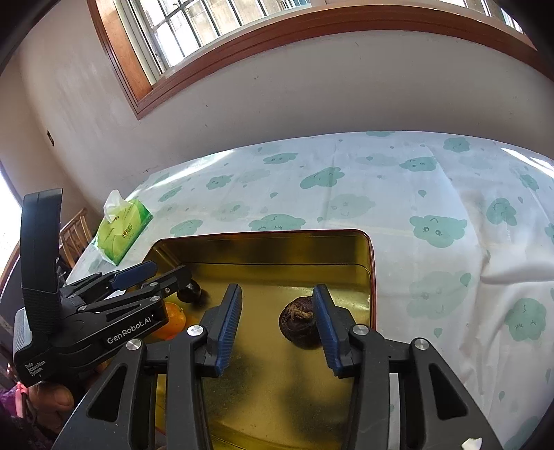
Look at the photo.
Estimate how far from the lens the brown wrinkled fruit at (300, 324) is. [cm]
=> 14.1 cm.
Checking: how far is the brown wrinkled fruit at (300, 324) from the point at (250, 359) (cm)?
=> 5.7 cm.
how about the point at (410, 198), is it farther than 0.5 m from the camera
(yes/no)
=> No.
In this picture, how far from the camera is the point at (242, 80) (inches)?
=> 17.7 in.
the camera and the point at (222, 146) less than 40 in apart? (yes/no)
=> Yes.
